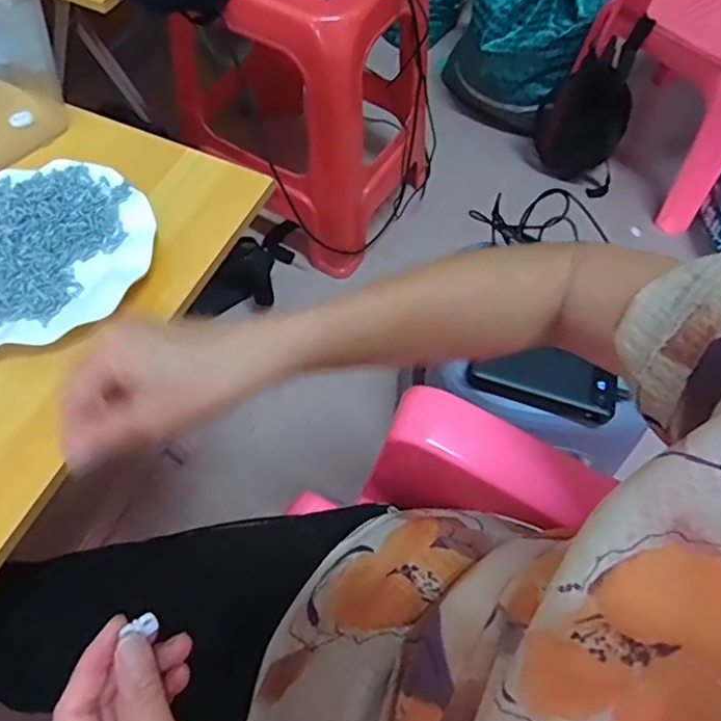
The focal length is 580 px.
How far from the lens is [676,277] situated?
0.291m

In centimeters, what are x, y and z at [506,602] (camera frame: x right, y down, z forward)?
(7.3, 12.1, 30.5)

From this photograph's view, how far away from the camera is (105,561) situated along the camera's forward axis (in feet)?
1.744

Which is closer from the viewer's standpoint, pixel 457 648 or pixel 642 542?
pixel 642 542

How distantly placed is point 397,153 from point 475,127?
29.1 centimetres

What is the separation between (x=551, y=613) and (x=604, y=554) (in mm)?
32

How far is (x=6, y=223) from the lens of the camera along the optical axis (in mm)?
463

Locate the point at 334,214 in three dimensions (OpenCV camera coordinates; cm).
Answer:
(-4.6, -24.3, 94.0)

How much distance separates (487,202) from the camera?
121.7 cm

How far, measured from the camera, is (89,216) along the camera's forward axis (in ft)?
1.563

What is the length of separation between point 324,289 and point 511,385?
1.707ft

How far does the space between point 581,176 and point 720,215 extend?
0.271 meters

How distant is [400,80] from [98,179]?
0.688 metres

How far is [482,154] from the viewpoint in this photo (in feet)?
3.933

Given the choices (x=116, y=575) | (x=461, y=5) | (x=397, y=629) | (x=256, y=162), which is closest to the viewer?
(x=397, y=629)

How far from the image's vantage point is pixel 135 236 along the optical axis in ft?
1.557

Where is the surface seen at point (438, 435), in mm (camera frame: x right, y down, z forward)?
(55, 53, 426)

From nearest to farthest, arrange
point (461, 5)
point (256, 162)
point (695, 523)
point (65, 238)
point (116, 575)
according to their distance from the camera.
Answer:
point (695, 523) < point (65, 238) < point (116, 575) < point (256, 162) < point (461, 5)

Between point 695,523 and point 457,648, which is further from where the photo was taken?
point 457,648

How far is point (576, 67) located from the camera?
103.9 cm

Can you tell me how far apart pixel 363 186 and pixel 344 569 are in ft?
2.208

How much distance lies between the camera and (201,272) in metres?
0.486

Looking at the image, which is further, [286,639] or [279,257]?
[279,257]
